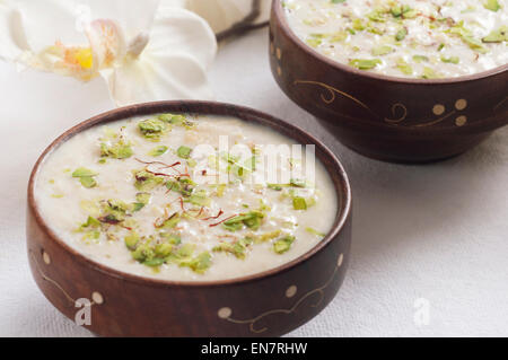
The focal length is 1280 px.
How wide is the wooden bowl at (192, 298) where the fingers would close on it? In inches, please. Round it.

I'd estimate 4in.

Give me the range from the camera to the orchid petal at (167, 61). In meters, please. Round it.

The depth is 0.57m.

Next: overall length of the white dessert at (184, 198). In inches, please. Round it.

About 4in, I think.

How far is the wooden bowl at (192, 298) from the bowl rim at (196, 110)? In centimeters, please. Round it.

Roughly 11cm in a straight line.

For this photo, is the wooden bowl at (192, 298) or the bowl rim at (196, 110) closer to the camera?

Pretty sure it's the wooden bowl.

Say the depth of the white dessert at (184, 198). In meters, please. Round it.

Its depth is about 0.46m.

